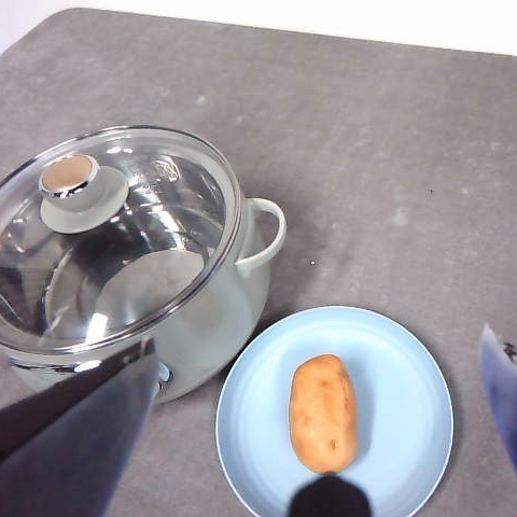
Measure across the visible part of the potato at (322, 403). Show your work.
Real size ≈ 9.0 cm
Endpoints: (321, 356), (324, 473)
Apparent size = sqrt((324 - 321)^2 + (473 - 356)^2) = 117 px
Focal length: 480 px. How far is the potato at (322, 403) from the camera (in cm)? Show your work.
Distance = focal length * real size / apparent size = 480 * 9.0 / 117 = 36.9 cm
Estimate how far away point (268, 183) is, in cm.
60.7
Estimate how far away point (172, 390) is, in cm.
40.9
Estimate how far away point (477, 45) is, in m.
0.72
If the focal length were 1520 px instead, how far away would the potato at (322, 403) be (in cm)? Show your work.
Distance = focal length * real size / apparent size = 1520 * 9.0 / 117 = 116.9 cm
